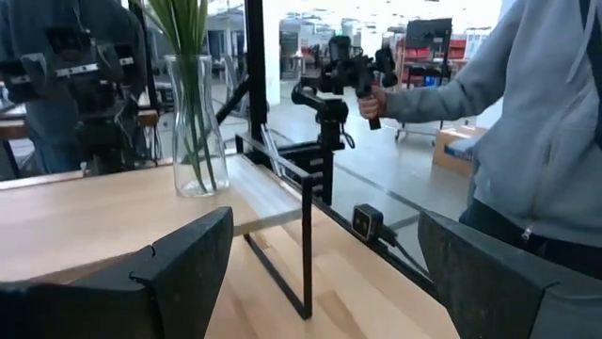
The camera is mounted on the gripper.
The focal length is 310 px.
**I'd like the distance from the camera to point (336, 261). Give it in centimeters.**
45.3 centimeters

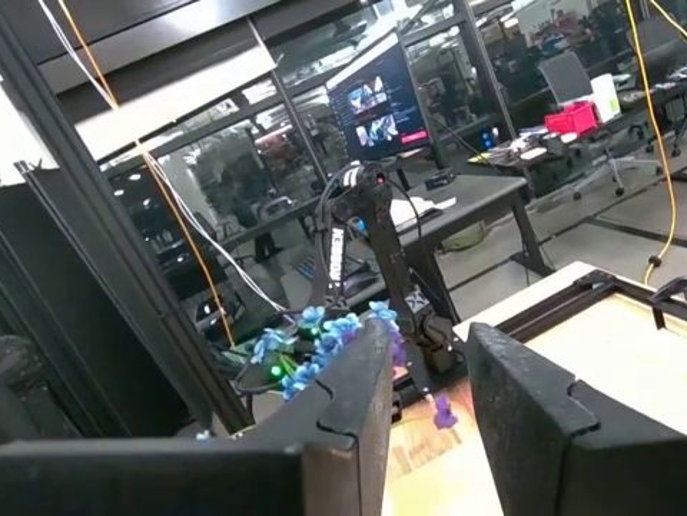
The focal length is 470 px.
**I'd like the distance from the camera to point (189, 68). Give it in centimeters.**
351.4 centimeters

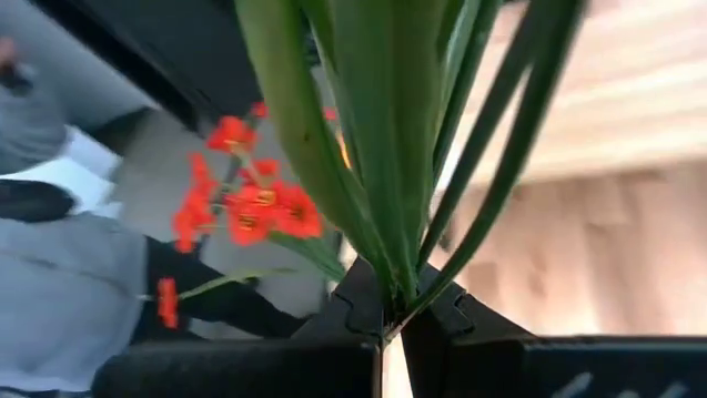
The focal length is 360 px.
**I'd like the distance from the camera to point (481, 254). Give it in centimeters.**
44.5 centimeters

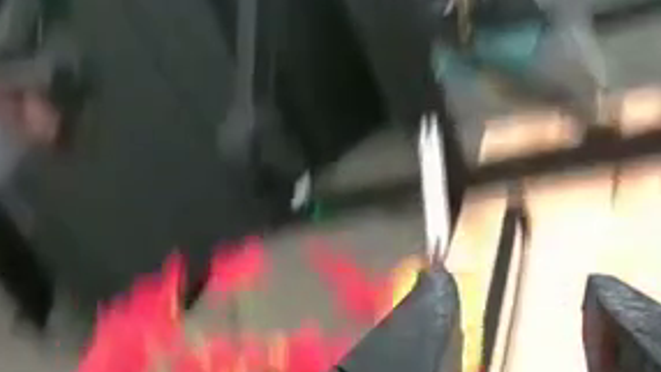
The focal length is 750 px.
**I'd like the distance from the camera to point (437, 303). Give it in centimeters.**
9.2 centimeters

